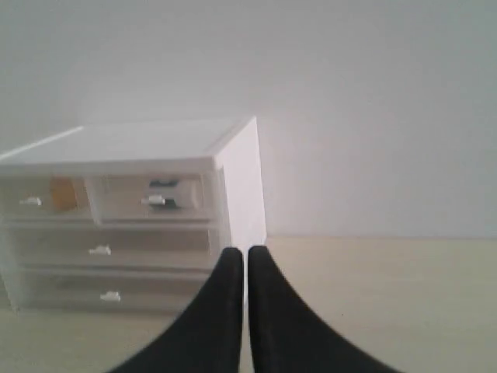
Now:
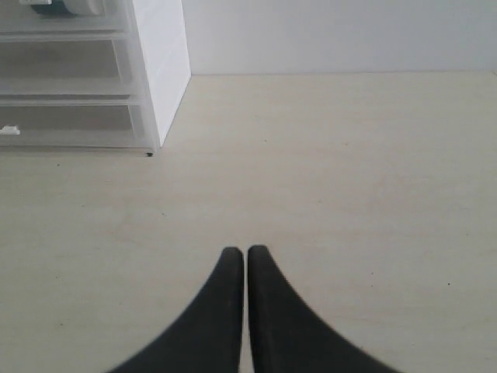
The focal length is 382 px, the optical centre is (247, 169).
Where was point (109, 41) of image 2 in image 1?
[206, 230]
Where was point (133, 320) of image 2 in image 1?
out of view
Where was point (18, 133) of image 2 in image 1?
[119, 299]
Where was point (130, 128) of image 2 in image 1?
hidden
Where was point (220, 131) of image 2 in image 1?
hidden
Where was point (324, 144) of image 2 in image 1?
[402, 324]
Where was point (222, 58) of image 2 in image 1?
[295, 221]
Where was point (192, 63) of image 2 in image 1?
[268, 225]
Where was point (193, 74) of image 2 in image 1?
[269, 235]
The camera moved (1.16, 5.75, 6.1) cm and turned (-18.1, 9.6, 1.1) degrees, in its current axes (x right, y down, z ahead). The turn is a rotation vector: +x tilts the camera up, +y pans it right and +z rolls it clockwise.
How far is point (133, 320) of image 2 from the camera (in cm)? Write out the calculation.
In image 1: out of view, so can't triangulate
Depth by eye ≈ 29.2 cm
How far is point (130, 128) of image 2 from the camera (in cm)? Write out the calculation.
In image 1: hidden, so can't triangulate
Depth by eye ≈ 46.0 cm
